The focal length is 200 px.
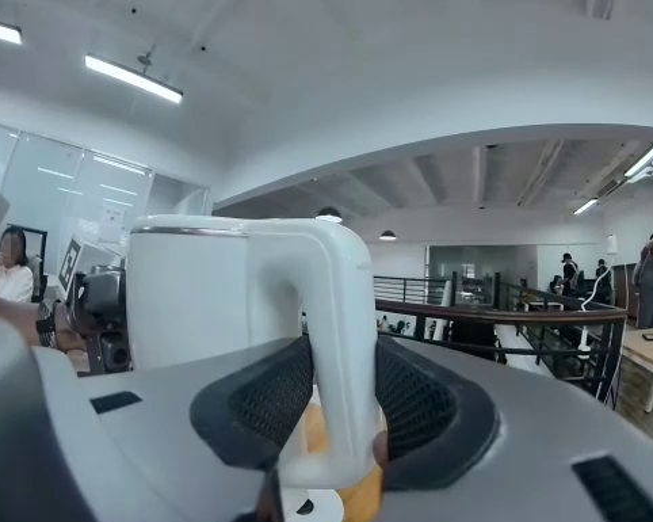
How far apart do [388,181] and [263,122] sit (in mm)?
3523

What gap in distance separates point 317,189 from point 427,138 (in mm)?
5012

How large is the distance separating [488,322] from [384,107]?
183.2 cm

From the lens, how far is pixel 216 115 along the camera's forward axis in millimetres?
2966

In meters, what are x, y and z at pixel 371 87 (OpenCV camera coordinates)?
(0.416, -1.667, 1.543)

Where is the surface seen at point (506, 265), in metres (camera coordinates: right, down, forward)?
(5.396, 0.258, 4.940)

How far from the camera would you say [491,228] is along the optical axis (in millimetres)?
5111

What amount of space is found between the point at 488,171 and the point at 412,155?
3.919m

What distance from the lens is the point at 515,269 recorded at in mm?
4753

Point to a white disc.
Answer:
[306,521]

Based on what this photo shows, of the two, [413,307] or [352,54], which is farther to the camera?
[352,54]

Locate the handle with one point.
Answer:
(343, 338)

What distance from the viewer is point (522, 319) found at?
865 millimetres

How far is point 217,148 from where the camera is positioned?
3202 mm

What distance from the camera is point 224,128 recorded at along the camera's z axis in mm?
3227

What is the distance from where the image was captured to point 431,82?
1187 mm

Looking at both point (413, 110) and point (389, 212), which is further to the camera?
point (389, 212)

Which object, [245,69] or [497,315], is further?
[245,69]

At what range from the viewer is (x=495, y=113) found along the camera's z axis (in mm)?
913
